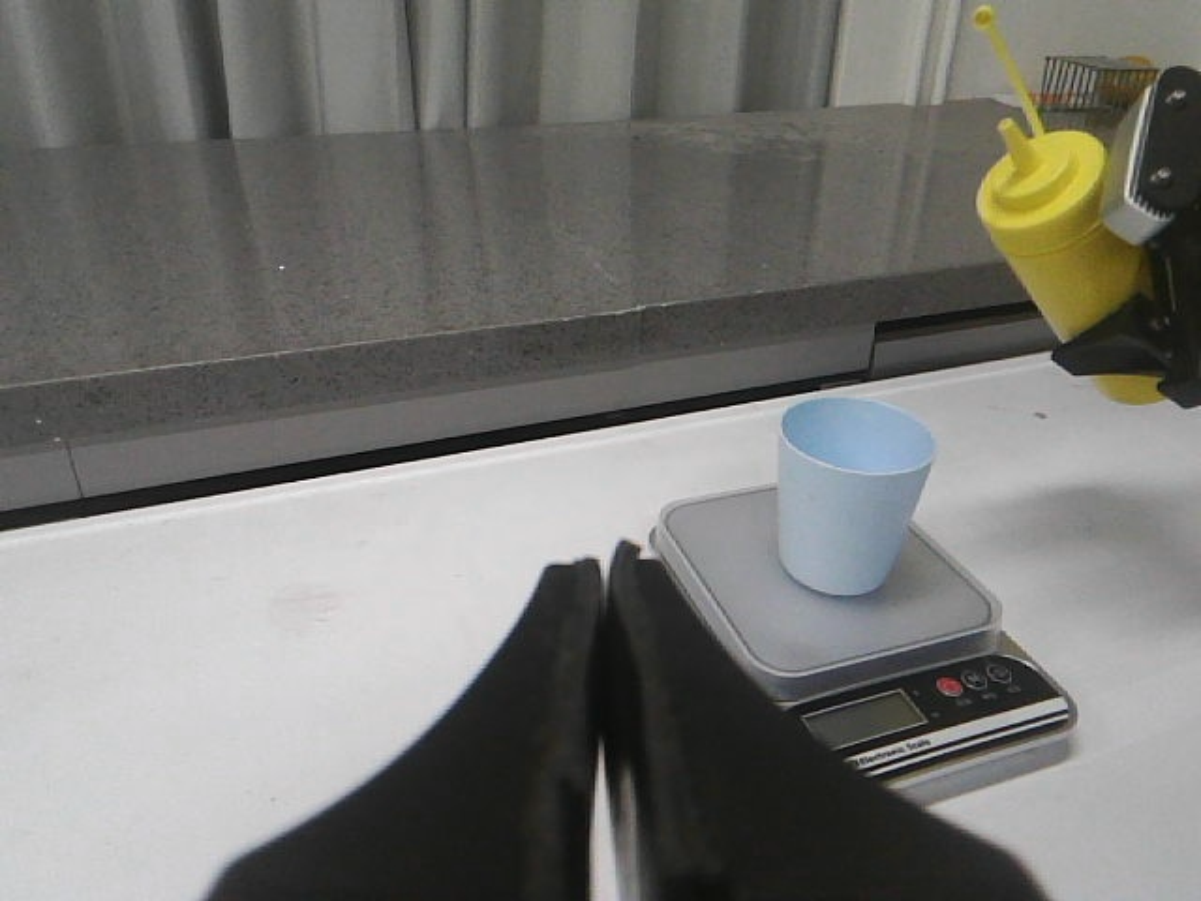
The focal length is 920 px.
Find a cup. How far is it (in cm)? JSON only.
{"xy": [849, 552], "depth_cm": 45.2}
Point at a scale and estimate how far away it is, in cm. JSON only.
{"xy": [903, 676], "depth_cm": 44.7}
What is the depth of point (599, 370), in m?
0.675
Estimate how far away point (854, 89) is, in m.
1.324
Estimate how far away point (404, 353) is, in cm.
60.8
